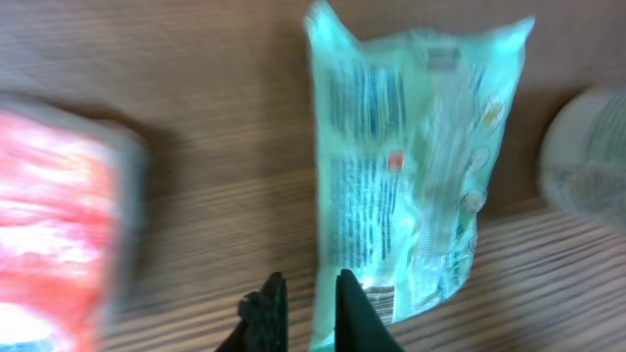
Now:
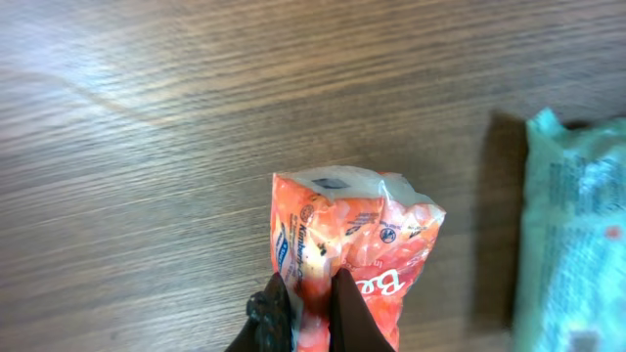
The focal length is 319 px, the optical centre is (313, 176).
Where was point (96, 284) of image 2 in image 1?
out of view
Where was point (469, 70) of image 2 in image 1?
out of view
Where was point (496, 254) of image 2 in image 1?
[297, 206]
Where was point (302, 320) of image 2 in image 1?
on the gripper
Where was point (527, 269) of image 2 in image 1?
[320, 218]
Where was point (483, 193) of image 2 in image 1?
[272, 125]
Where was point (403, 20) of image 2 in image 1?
out of view
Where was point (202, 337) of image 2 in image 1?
out of view
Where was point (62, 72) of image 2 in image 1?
out of view
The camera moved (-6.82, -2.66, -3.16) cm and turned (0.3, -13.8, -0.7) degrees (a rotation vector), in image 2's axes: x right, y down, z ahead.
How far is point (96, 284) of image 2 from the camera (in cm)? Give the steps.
Match in image 1: out of view, so can't triangulate
Estimated depth ≈ 15.6 cm
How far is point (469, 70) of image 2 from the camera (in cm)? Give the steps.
Match in image 1: out of view, so can't triangulate
Estimated depth ≈ 14.0 cm
